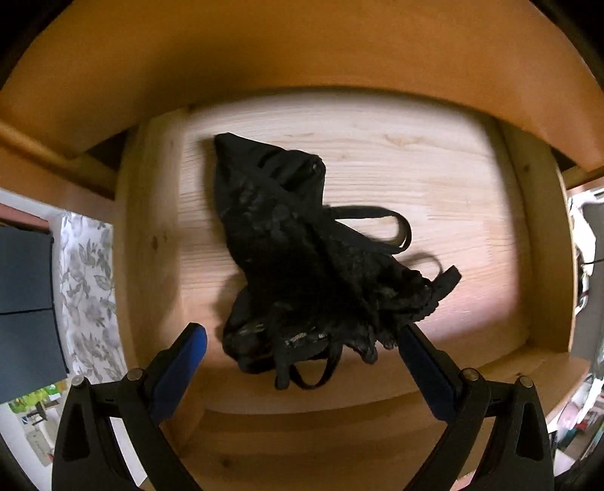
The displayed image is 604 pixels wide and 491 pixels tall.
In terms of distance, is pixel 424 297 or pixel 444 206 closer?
pixel 424 297

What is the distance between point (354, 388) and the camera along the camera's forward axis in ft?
0.49

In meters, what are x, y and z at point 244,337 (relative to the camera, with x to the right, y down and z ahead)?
(-0.035, 0.047, 0.133)

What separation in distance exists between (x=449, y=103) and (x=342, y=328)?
243 millimetres

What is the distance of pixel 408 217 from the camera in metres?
0.16

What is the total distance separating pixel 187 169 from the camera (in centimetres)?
15.8

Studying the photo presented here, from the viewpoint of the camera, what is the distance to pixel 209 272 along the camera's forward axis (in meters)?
0.15

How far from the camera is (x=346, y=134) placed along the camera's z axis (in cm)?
16.1

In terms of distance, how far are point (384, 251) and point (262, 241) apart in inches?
3.10

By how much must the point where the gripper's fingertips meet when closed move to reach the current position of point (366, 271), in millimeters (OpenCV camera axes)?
(41, -28, 10)

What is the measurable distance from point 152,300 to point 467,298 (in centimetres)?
23.2

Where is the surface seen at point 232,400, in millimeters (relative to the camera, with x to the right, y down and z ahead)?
(-52, 107, 148)

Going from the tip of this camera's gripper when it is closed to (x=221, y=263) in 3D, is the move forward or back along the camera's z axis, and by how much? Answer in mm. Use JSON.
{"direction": "forward", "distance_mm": 25}

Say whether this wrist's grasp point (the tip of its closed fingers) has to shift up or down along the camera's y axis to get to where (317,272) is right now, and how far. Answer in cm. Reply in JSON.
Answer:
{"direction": "up", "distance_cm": 2.7}

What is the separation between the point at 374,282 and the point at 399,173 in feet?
0.29

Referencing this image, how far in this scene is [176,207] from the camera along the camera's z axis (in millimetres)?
154

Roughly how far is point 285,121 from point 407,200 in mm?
115

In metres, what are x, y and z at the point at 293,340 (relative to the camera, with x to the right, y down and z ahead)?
(-0.004, 0.044, 0.122)

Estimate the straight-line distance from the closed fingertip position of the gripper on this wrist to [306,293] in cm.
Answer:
1.6

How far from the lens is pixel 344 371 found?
152mm

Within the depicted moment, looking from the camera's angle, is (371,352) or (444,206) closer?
(371,352)

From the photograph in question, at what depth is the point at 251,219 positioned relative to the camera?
5.12 inches

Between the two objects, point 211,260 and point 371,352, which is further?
point 211,260

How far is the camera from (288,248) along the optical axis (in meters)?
0.13

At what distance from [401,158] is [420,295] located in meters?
0.11
